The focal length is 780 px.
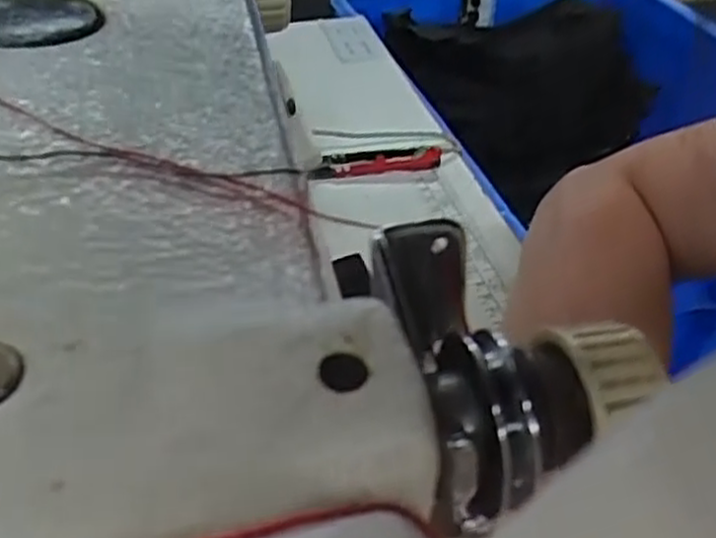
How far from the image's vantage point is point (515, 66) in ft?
2.681

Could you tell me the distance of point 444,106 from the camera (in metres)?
0.780

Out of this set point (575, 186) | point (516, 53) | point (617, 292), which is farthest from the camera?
point (516, 53)

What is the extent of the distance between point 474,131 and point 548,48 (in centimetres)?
12.7

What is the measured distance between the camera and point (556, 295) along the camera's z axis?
348 mm

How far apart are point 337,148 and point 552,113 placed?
1.434ft

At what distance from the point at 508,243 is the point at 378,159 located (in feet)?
0.337

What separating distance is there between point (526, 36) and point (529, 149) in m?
0.122

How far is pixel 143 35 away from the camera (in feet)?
0.813

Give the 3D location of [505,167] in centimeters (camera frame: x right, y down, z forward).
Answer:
(16.0, -11.0, 84.8)

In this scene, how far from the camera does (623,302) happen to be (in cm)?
33.5

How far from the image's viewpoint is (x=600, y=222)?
353 mm

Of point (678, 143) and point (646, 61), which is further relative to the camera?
point (646, 61)

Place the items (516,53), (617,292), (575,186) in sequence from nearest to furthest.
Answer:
(617,292), (575,186), (516,53)

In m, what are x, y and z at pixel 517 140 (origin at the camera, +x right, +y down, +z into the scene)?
(0.172, -0.139, 0.844)

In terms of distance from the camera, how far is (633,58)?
88.1 centimetres

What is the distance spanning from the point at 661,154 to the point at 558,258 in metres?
0.067

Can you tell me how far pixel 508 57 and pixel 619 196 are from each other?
1.623 ft

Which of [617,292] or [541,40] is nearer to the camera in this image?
[617,292]

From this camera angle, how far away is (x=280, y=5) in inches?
14.40

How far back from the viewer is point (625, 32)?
34.51 inches

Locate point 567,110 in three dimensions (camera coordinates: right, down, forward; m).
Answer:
(0.230, -0.175, 0.858)

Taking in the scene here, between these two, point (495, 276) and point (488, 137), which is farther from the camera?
point (488, 137)
